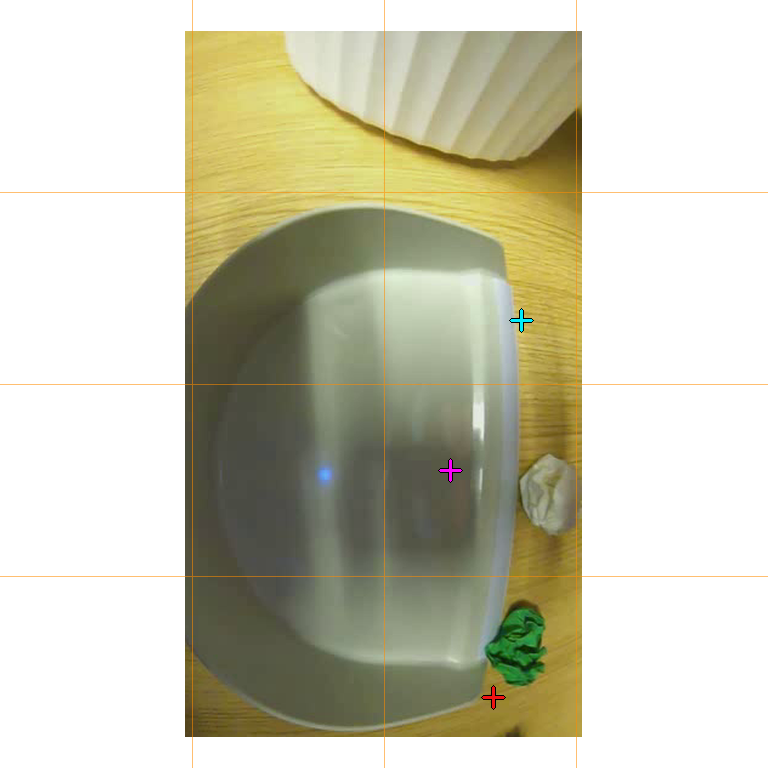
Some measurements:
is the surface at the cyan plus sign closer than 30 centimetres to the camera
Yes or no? Yes.
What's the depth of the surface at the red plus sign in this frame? 17.4 centimetres.
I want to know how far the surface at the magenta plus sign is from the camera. 17.3 centimetres.
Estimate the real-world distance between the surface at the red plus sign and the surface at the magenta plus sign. 15.5 centimetres.
